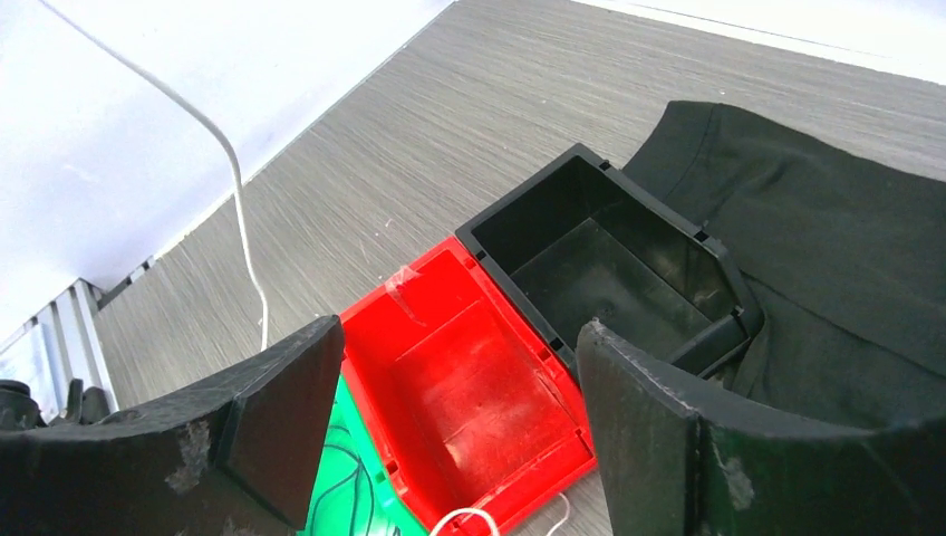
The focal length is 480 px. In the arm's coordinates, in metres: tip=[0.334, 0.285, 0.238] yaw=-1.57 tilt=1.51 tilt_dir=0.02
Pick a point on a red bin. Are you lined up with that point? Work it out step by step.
Red bin: at (480, 369)
Where the gripper would land if lowered vertically: (557, 475)
Error right in the picture ≈ -0.056 m
Error up in the picture ≈ 0.092 m
Picture right, in the arm's axes = (cos(yaw), sin(yaw)) = (cos(-1.57), sin(-1.57)) = (0.001, -1.000)
Picture up, in the arm's axes = (-sin(yaw), cos(yaw)) = (1.000, 0.001)
Move = error right × picture right + error up × picture up = -0.056 × (0.001, -1.000) + 0.092 × (1.000, 0.001) = (0.092, 0.056) m
Goal = tip + move = (0.334, 0.285) + (0.092, 0.056) = (0.426, 0.341) m
Distance to move = √(0.092² + 0.056²) = 0.108 m
Lined up (within 0.02 m)? 0.108 ≥ 0.02, so no
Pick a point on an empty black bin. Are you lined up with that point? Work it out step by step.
Empty black bin: at (604, 258)
Where the gripper would land if lowered vertically: (557, 475)
Error right in the picture ≈ 0.054 m
Error up in the picture ≈ 0.171 m
Picture right, in the arm's axes = (cos(yaw), sin(yaw)) = (cos(-1.57), sin(-1.57)) = (0.001, -1.000)
Picture up, in the arm's axes = (-sin(yaw), cos(yaw)) = (1.000, 0.001)
Move = error right × picture right + error up × picture up = 0.054 × (0.001, -1.000) + 0.171 × (1.000, 0.001) = (0.171, -0.054) m
Goal = tip + move = (0.334, 0.285) + (0.171, -0.054) = (0.505, 0.231) m
Distance to move = √(0.171² + (-0.054)²) = 0.179 m
Lined up (within 0.02 m)? 0.179 ≥ 0.02, so no
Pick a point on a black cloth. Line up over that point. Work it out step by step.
Black cloth: at (826, 245)
Where the gripper would land if lowered vertically: (557, 475)
Error right in the picture ≈ 0.198 m
Error up in the picture ≈ 0.134 m
Picture right, in the arm's axes = (cos(yaw), sin(yaw)) = (cos(-1.57), sin(-1.57)) = (0.001, -1.000)
Picture up, in the arm's axes = (-sin(yaw), cos(yaw)) = (1.000, 0.001)
Move = error right × picture right + error up × picture up = 0.198 × (0.001, -1.000) + 0.134 × (1.000, 0.001) = (0.134, -0.198) m
Goal = tip + move = (0.334, 0.285) + (0.134, -0.198) = (0.468, 0.087) m
Distance to move = √(0.134² + (-0.198)²) = 0.239 m
Lined up to begin with (within 0.02 m)? 0.239 ≥ 0.02, so no
